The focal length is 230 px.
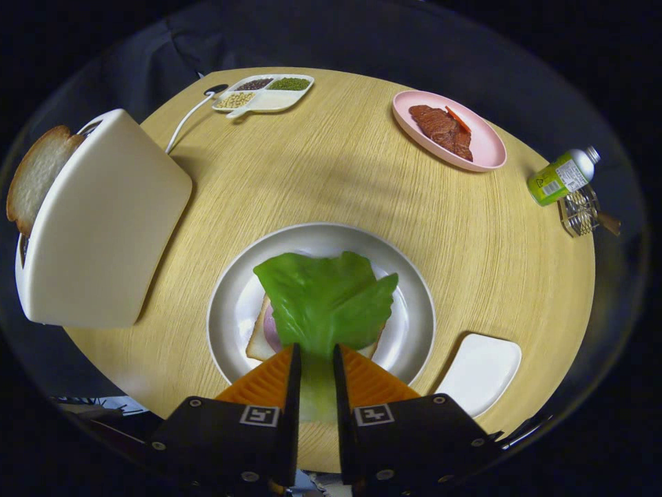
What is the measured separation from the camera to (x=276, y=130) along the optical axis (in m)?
0.276

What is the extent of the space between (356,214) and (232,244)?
0.443 ft

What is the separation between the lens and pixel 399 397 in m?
0.076

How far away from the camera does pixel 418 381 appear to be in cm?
18.4

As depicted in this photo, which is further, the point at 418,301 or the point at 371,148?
the point at 371,148

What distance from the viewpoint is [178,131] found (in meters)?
0.248

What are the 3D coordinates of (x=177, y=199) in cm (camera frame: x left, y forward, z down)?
(16.0, 19.4, -6.2)

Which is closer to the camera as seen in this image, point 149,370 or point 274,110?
point 149,370

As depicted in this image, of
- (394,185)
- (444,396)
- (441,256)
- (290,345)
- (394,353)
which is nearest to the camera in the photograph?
(444,396)

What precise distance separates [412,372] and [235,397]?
0.159m

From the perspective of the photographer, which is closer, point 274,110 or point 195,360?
point 195,360

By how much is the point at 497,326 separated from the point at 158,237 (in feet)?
1.309

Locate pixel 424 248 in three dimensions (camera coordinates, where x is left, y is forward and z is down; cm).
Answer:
(-10.1, 23.0, -0.1)

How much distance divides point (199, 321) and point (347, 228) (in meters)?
0.181

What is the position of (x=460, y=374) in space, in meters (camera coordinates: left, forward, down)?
(-0.147, 0.180, 0.155)

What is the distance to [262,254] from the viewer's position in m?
0.200

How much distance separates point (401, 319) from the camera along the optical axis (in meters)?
0.196

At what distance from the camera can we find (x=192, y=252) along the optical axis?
21.2 cm

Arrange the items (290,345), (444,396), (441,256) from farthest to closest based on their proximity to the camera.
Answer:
(441,256), (290,345), (444,396)

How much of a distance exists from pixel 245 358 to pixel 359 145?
0.316 m

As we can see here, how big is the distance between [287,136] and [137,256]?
0.252 metres

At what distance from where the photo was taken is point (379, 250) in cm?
20.3

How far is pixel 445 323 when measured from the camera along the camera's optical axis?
203mm
